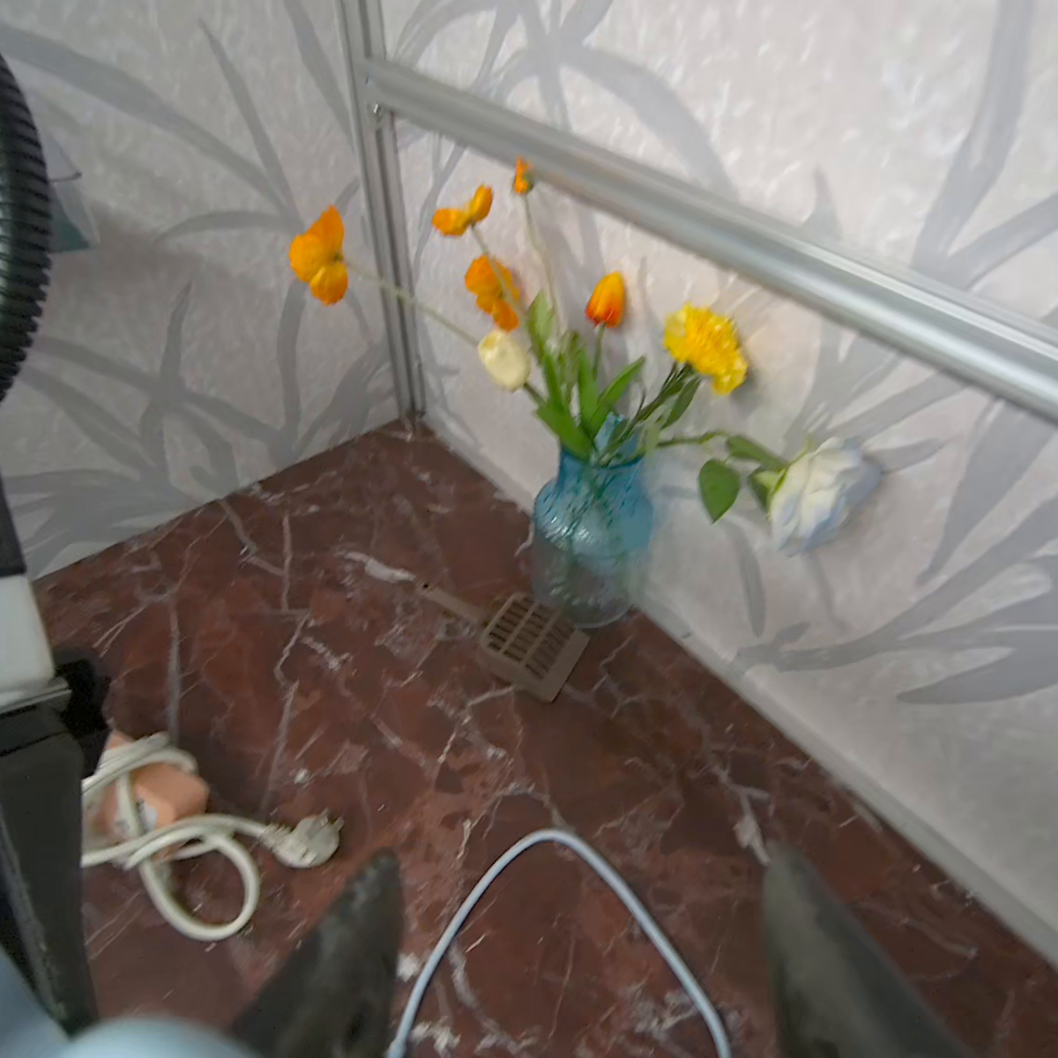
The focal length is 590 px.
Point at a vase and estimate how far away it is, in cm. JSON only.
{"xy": [594, 512], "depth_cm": 58.5}
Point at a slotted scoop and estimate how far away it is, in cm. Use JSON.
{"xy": [530, 644], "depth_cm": 60.4}
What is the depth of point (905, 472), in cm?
43.5
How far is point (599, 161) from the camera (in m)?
0.460
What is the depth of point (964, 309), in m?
0.338
